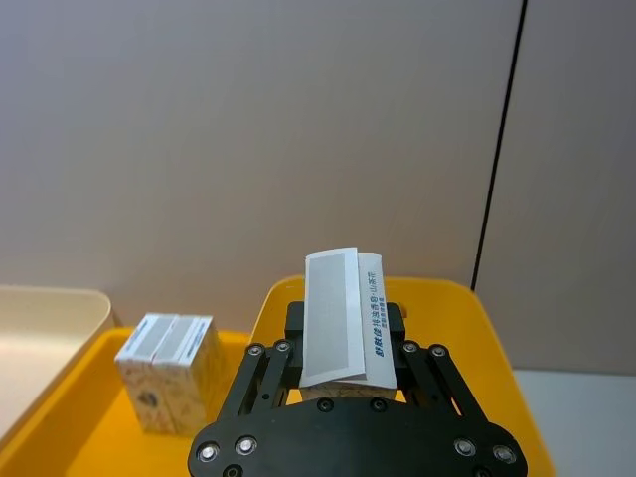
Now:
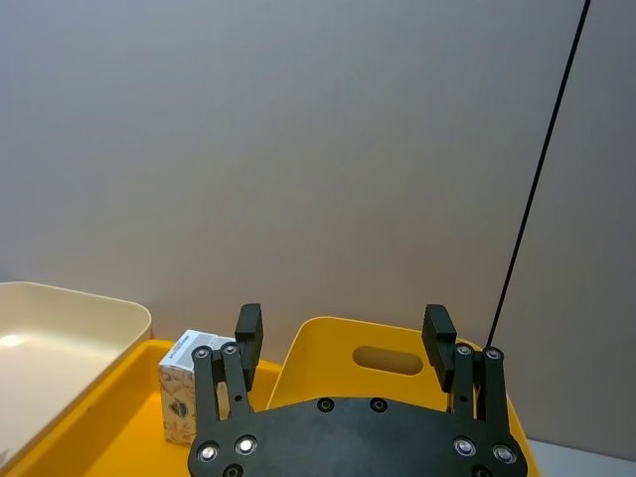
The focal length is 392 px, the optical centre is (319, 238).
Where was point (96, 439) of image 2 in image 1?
[65, 445]
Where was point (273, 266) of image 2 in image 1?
[229, 231]
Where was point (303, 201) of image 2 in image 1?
[246, 153]
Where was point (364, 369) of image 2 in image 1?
hidden
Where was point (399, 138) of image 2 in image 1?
[343, 62]
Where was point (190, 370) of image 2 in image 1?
[149, 360]
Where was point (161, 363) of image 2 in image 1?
[118, 356]
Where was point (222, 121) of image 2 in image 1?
[133, 72]
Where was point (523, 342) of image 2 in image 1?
[508, 273]
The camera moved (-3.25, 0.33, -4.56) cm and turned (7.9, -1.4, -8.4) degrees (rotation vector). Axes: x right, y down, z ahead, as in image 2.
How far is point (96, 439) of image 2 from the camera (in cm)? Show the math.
In image 1: (65, 445)
Lens distortion: small
With the camera's turn undone = (65, 445) rotated by (-7.9, 1.4, 8.4) degrees = (26, 472)
Shift in x = 26 − 96 = -70 px
Pixels from centre = 26 − 319 = -293 px
Depth = (focal length × move right − pixels from centre × move ahead) ÷ shift = (392 × (-3.25) − (-293) × (-4.56)) ÷ (-70) = (-1274 − 1336.08) ÷ (-70) = -2610.08 ÷ (-70) = 37.3 cm
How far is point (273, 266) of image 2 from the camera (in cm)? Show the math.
In image 1: (229, 231)
Lens distortion: small
With the camera's turn undone = (229, 231) rotated by (-7.9, 1.4, 8.4) degrees = (237, 273)
Shift in x = 237 − 273 = -36 px
Pixels from centre = 237 − 319 = -82 px
Depth = (focal length × move right − pixels from centre × move ahead) ÷ shift = (392 × (-3.25) − (-82) × (-4.56)) ÷ (-36) = (-1274 − 373.92) ÷ (-36) = -1647.92 ÷ (-36) = 45.8 cm
